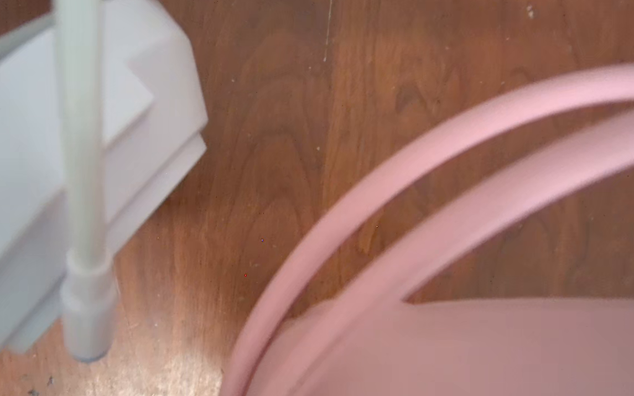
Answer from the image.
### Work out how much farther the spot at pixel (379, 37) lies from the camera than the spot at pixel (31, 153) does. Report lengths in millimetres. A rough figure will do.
135 mm

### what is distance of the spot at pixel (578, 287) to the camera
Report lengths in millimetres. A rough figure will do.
253 mm

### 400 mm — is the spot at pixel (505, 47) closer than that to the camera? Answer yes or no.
yes

